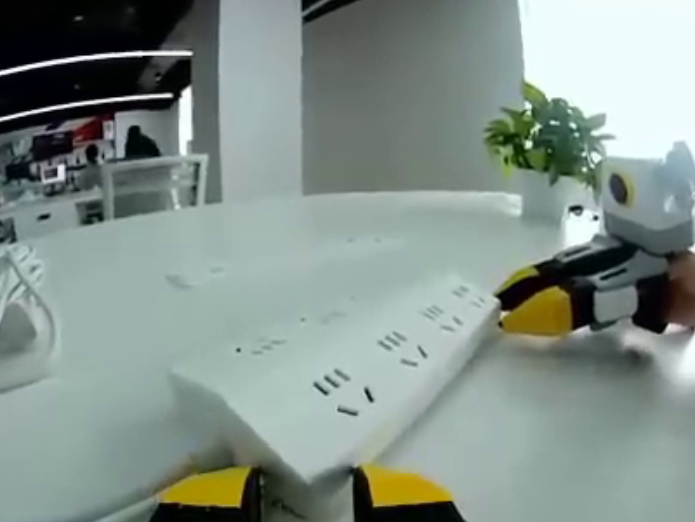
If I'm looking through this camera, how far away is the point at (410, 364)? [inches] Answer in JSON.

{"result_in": 6.2}

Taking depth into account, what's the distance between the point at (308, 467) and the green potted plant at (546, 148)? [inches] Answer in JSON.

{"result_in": 35.9}

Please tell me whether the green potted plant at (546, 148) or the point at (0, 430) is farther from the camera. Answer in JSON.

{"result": "green potted plant at (546, 148)"}

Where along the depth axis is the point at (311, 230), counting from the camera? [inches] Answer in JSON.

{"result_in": 22.8}

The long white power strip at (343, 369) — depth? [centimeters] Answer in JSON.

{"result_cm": 14.1}

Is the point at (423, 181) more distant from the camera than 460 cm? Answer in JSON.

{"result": false}

